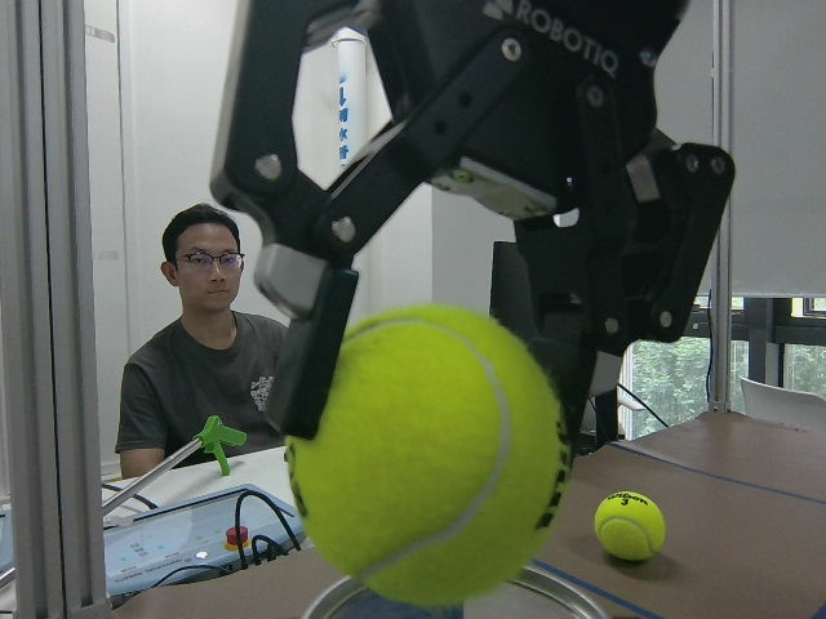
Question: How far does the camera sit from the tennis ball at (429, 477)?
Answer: ~134 millimeters

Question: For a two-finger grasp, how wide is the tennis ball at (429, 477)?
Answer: ~65 millimeters

